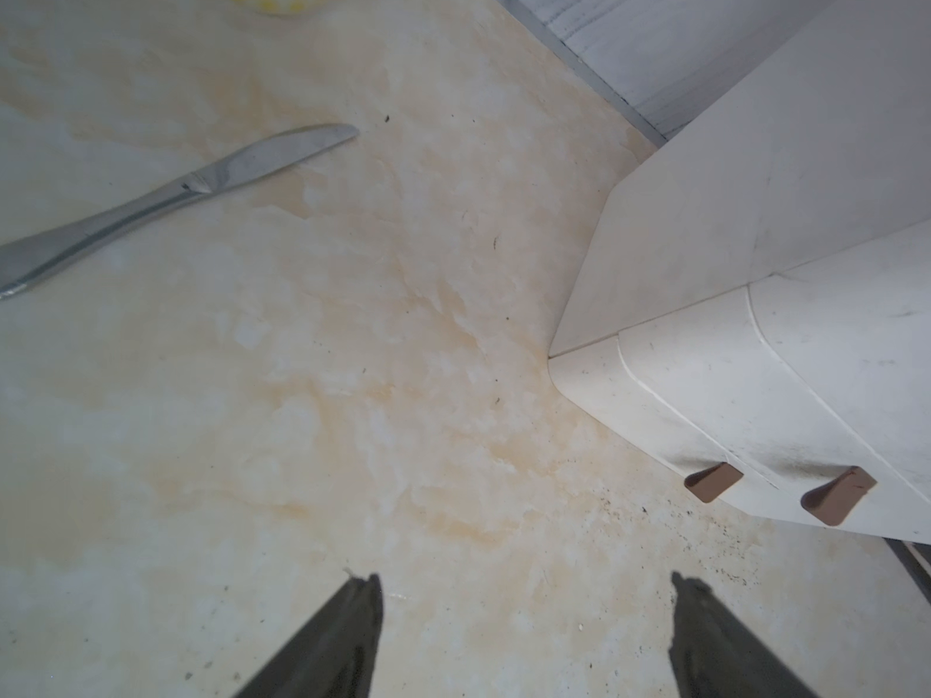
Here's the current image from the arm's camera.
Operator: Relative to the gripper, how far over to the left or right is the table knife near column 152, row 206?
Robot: Left by 7.0 inches
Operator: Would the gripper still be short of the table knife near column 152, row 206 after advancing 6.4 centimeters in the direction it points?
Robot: Yes
